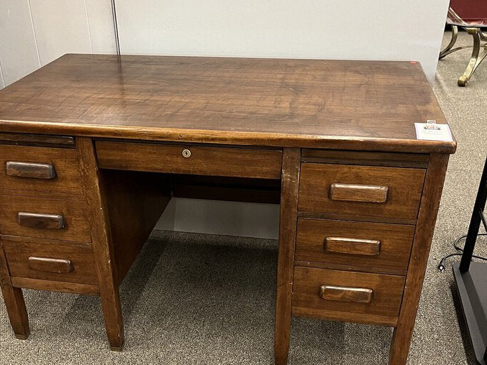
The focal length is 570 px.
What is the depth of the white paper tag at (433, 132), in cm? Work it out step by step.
Edges: (415, 130), (451, 133)
Physical span ~ 7.7 cm
Span in the image = sqrt((451 - 415)**2 + (133 - 130)**2) = 36 px
Distance from the camera = focal length * physical span / span in the image = 570 * 7.7 / 36 = 121.9 cm
